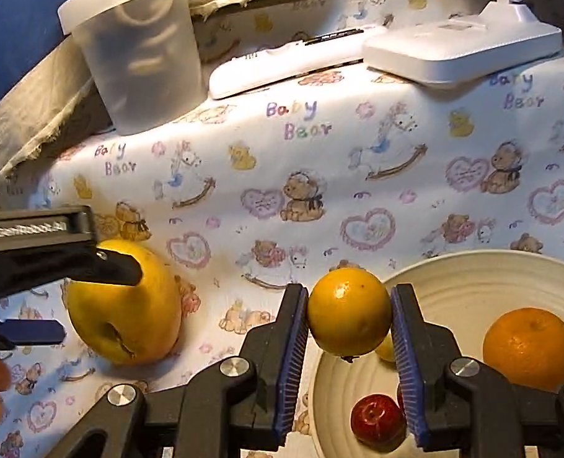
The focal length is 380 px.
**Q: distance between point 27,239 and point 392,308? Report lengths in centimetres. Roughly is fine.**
15 centimeters

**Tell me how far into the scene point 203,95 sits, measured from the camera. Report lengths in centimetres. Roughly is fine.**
26 centimeters

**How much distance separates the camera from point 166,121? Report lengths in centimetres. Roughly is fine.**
25 centimeters

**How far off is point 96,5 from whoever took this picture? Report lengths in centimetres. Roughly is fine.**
19 centimeters

